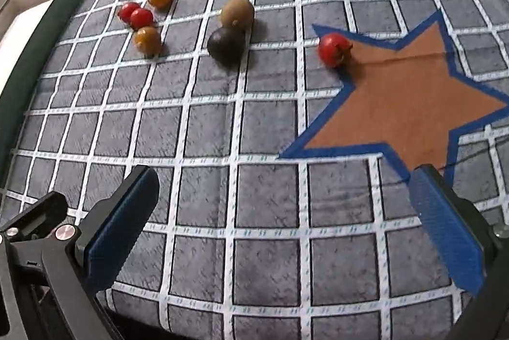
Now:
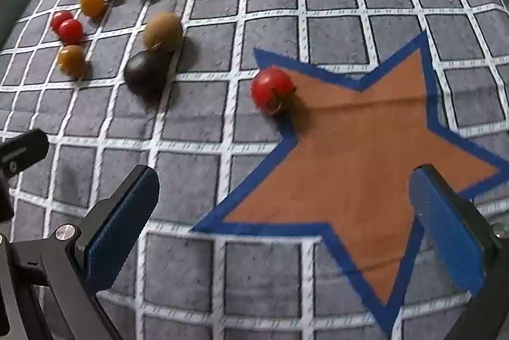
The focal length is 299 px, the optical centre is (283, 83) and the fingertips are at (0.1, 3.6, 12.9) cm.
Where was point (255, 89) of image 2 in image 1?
[321, 49]
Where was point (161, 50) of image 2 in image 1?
[237, 26]
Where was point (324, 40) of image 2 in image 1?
[365, 17]
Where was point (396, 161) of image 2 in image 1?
[430, 97]
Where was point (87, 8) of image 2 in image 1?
[155, 0]
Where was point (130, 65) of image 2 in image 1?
[213, 38]
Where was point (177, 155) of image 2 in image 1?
[260, 103]
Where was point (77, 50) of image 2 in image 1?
[153, 31]
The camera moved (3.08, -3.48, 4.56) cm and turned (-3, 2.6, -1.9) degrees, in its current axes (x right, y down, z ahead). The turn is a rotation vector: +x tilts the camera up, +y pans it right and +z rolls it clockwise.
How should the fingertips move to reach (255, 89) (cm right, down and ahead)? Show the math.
Same point in image 1: (321, 49)
Lens distortion: small
Corrected for the turn = (321, 49) rotated by (3, -2.6, 1.9) degrees = (309, 34)
Shift in y = 34 - 89 = -55 px
Pixels from centre = 34 - 83 = -49 px
Depth = (focal length · move down - pixels from centre · move ahead) / shift = (299 · (-3.48) - (-49) · 4.56) / (-55) = (-1040.52 - (-223.44)) / (-55) = -817.08 / (-55) = 14.9 cm
Right of the camera = (x - centre x) · depth / focal length = (255 - 283) · 14.9 / 299 = -1.4 cm
Down from the camera = (y - centre y) · depth / focal length = (89 - 83) · 14.9 / 299 = 0.3 cm
From the fingertips = (right, down, depth) - fingertips = (-1.4, 0.3, 14.9) - (0.1, 3.6, 12.9) = (-1.5, -3.3, 2.0) cm
Between the fingers? no
